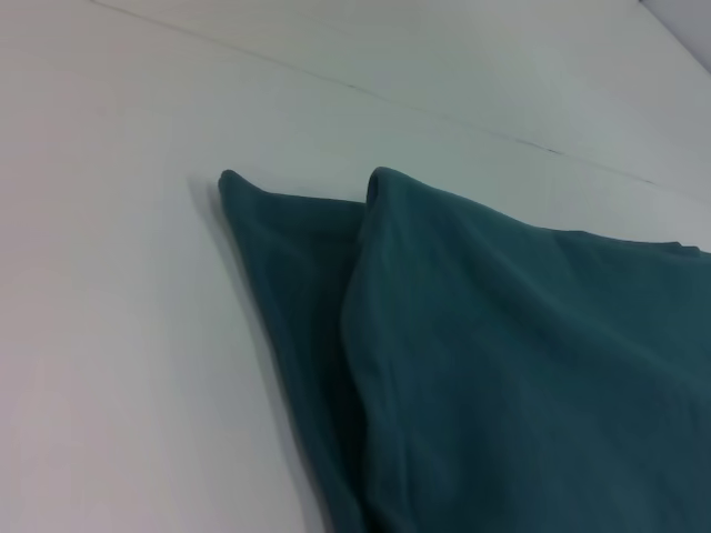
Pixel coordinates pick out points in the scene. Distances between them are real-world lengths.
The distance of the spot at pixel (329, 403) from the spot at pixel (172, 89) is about 17.1 cm.
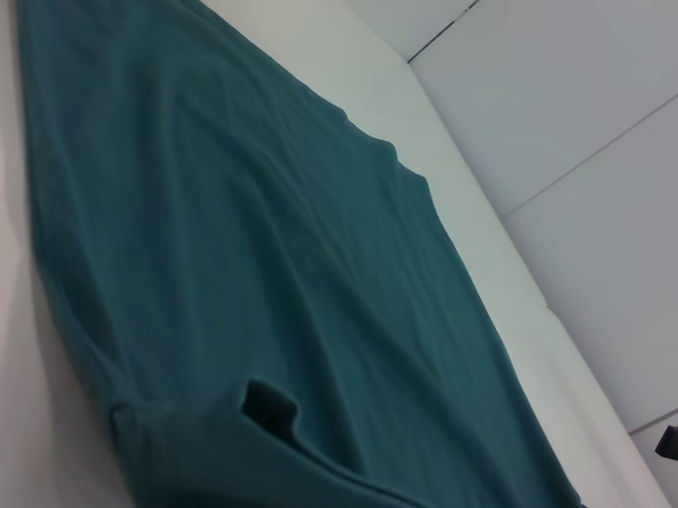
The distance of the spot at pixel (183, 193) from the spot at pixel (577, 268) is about 77.6 cm.
